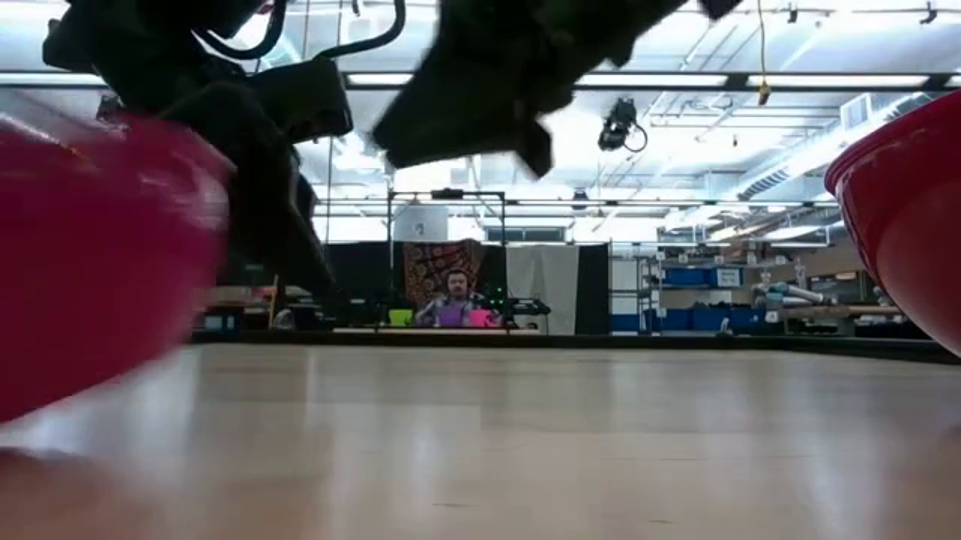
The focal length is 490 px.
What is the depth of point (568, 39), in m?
0.229
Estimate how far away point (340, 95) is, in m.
0.291
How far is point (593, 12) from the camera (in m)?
0.234
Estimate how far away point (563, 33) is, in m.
0.230
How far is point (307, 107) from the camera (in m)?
0.283
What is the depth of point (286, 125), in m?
0.297
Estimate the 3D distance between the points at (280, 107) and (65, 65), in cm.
13.6
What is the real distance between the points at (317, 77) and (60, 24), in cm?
14.4
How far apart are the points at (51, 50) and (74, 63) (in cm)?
1.3
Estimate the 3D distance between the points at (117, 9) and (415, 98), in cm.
17.6
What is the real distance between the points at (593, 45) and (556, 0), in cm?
5.9
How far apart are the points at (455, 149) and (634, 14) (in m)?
0.109
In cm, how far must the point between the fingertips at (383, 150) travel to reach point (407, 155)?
1.4
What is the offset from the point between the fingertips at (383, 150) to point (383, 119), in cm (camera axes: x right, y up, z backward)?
0.3, 1.2, 1.4
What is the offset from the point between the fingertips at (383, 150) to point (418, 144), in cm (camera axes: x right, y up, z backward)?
1.7, 0.6, -1.0
